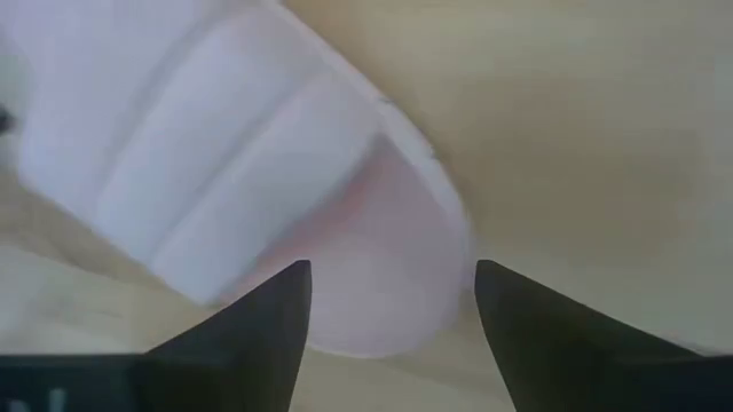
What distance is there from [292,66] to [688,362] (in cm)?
10.4

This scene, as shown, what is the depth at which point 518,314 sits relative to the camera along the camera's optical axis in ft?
0.274

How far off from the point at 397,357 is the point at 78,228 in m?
0.192

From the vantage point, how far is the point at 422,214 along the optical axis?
0.433 feet

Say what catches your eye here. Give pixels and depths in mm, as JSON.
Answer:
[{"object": "strap", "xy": [218, 149], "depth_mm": 112}]

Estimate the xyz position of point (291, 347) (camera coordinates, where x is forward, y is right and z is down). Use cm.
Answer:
(8.3, -1.6, 3.1)

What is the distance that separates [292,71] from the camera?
0.348 ft

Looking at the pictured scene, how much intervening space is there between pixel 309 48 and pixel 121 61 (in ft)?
0.198

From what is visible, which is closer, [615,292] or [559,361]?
[559,361]

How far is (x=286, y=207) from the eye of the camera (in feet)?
0.373

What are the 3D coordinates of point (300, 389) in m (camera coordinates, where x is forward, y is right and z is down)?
(0.190, -0.032, 0.093)

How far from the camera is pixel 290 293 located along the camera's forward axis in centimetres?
8.2

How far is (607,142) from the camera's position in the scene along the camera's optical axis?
11.3 centimetres

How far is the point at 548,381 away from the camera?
73 mm

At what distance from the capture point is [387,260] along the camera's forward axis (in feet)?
0.467

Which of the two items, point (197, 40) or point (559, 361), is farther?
point (197, 40)

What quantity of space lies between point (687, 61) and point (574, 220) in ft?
0.173
